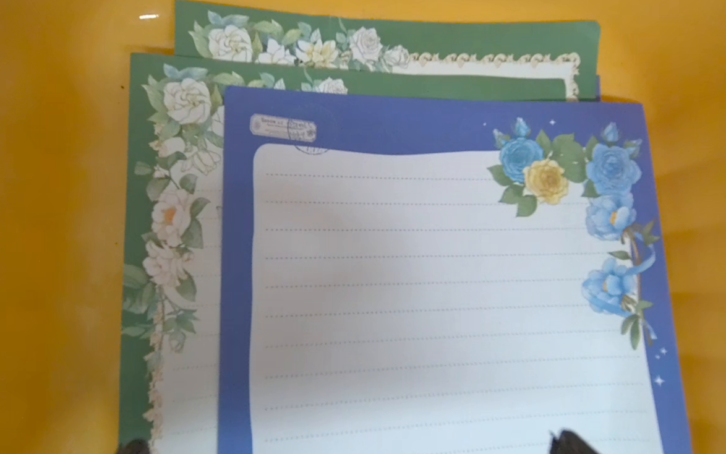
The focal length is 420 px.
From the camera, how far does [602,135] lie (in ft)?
0.534

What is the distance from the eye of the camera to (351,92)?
0.150 meters

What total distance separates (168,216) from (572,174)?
5.82 inches

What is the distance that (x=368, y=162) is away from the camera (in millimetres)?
150

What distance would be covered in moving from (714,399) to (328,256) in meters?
0.137

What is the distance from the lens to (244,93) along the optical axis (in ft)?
0.468

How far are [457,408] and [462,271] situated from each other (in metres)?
0.046

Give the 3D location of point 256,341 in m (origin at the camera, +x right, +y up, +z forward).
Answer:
(-0.036, -0.036, 0.139)

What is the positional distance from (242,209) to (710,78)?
0.164m

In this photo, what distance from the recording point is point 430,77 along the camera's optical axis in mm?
156

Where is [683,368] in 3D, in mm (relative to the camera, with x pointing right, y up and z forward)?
(115, -47, 153)

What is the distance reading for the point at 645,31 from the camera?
15.4 cm

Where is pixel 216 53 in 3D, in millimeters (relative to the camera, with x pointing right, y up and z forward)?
(-51, 57, 142)

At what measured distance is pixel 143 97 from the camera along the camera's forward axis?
0.439ft

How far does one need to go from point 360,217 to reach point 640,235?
107 mm

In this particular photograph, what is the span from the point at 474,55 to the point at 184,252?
12.5 cm

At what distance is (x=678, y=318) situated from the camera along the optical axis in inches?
6.10

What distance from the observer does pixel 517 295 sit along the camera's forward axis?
0.158m
